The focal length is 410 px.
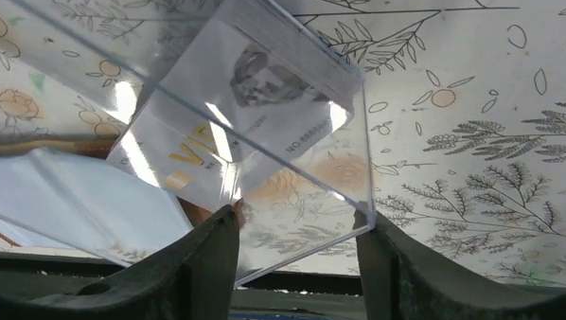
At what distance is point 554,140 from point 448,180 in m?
0.048

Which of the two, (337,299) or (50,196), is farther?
(337,299)

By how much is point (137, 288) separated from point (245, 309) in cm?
30.1

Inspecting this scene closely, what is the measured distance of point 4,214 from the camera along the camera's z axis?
0.780ft

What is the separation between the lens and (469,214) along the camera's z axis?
0.717 feet

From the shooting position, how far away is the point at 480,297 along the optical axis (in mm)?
65

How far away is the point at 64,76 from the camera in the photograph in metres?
0.171

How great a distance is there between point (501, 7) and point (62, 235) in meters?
0.256

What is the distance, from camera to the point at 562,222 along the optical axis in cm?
21.5

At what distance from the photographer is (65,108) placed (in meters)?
0.187

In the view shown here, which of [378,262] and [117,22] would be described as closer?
[378,262]

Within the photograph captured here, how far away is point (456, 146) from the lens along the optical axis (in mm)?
179

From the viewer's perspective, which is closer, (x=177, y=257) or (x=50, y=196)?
(x=177, y=257)

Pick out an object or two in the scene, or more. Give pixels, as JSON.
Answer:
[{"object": "clear plastic case", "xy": [301, 204]}]

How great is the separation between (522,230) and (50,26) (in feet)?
0.818

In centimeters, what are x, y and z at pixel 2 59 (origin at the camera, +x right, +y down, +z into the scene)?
(-11.2, -4.0, 16.8)

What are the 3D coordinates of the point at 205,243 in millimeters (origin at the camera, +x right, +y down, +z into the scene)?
(-20, 22, 106)

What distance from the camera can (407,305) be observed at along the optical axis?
8.3 centimetres
